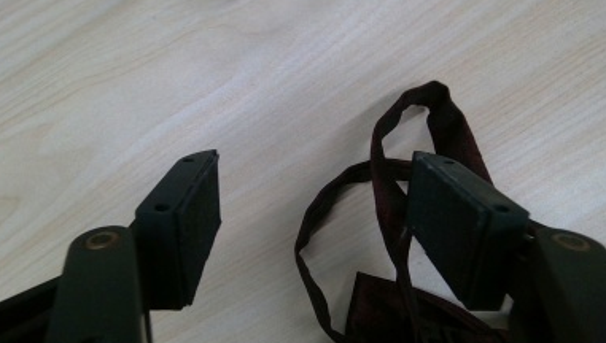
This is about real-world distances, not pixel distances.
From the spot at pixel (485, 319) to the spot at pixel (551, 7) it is thirteen centimetres.
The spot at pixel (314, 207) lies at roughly fourteen centimetres from the camera.
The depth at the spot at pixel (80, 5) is sixteen centimetres.
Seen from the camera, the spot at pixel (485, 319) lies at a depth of twelve centimetres.
